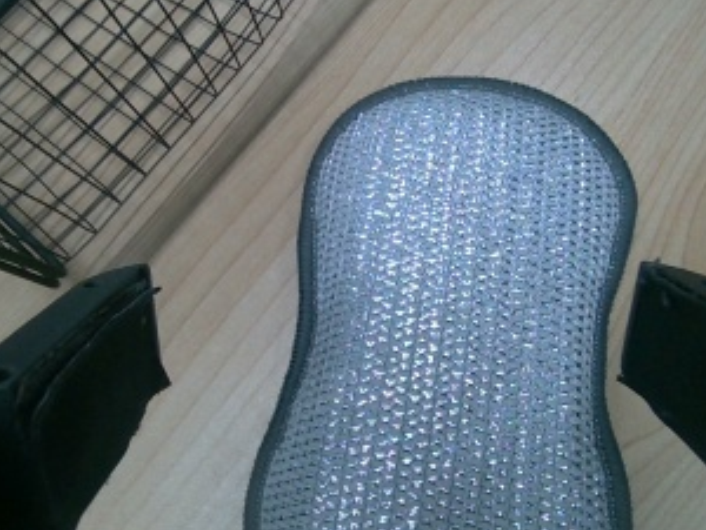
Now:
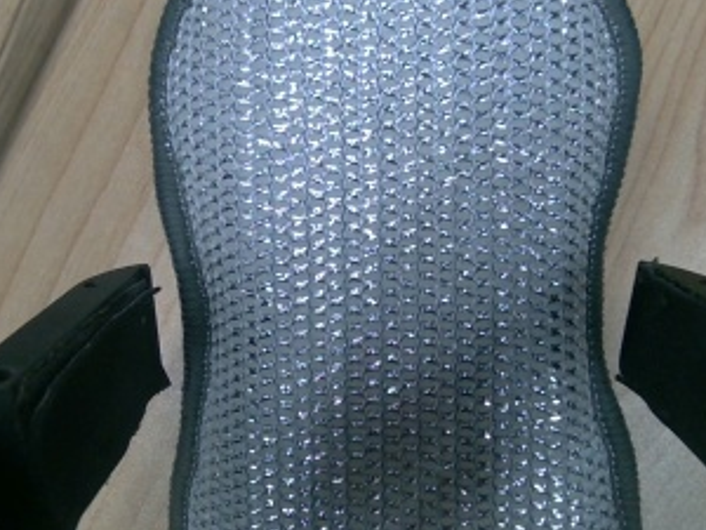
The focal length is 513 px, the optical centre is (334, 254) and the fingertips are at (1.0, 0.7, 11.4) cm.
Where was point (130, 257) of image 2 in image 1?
[264, 284]
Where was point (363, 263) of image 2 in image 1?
[433, 298]
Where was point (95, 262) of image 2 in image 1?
[238, 285]
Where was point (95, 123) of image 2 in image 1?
[261, 195]
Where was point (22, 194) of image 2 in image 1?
[200, 232]
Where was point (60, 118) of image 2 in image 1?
[238, 189]
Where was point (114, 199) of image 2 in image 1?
[261, 244]
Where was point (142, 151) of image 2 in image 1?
[289, 216]
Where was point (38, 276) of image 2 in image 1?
[195, 290]
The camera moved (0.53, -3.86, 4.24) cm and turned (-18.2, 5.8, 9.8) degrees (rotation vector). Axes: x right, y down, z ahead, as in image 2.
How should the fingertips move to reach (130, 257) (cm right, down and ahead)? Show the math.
Same point in image 1: (264, 284)
Lens distortion: small
Without the rotation = (264, 284) rotated by (18.2, -5.8, -9.8) degrees = (199, 135)
Disparity in y = 135 - 257 = -122 px
Pixels from centre = 135 - 254 = -119 px
Depth = (focal length * move down - pixels from centre * move ahead) / disparity = (513 * (-3.86) - (-119) * 4.24) / (-122) = (-1980.18 - (-504.56)) / (-122) = -1475.62 / (-122) = 12.1 cm
Right of the camera = (x - centre x) * depth / focal length = (130 - 334) * 12.1 / 513 = -4.8 cm
Down from the camera = (y - centre y) * depth / focal length = (257 - 254) * 12.1 / 513 = 0.1 cm
From the fingertips = (right, down, depth) - fingertips = (-4.8, 0.1, 12.1) - (1.0, 0.7, 11.4) = (-5.8, -0.6, 0.7) cm
Between the fingers? no
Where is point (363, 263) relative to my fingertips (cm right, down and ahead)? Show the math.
Same point in image 1: (433, 298)
Lens distortion: small
Without the rotation = (433, 298) rotated by (18.2, -5.8, -9.8) degrees = (374, 120)
Disparity in y = 120 - 263 = -143 px
Pixels from centre = 120 - 254 = -134 px
Depth = (focal length * move down - pixels from centre * move ahead) / disparity = (513 * (-3.86) - (-134) * 4.24) / (-143) = (-1980.18 - (-568.16)) / (-143) = -1412.02 / (-143) = 9.9 cm
Right of the camera = (x - centre x) * depth / focal length = (363 - 334) * 9.9 / 513 = 0.6 cm
Down from the camera = (y - centre y) * depth / focal length = (263 - 254) * 9.9 / 513 = 0.2 cm
From the fingertips = (right, down, depth) - fingertips = (0.6, 0.2, 9.9) - (1.0, 0.7, 11.4) = (-0.4, -0.5, -1.5) cm
Between the fingers? yes
